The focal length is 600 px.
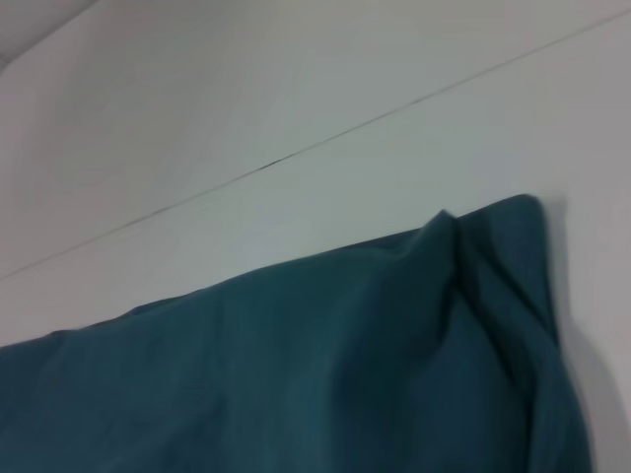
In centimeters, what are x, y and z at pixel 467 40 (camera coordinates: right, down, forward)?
(9.3, -12.6, 38.0)

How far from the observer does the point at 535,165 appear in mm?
292

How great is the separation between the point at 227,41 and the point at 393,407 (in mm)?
466

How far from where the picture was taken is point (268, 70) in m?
0.510

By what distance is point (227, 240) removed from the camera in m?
0.398

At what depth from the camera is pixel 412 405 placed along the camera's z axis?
0.737ft

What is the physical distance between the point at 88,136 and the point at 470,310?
53.7 centimetres

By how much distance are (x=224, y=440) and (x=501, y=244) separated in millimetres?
160

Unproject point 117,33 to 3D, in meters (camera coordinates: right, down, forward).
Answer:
(-0.276, -0.280, 0.821)

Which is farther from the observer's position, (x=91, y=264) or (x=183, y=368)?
(x=91, y=264)

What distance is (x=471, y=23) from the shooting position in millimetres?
388

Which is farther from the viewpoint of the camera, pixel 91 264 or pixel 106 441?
pixel 91 264

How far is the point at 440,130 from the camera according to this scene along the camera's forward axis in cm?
34.5

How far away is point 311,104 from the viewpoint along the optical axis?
1.442 ft

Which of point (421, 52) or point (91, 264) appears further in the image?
point (91, 264)

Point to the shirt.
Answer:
(326, 365)

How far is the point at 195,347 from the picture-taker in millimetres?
344

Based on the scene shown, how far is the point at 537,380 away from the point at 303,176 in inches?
8.51
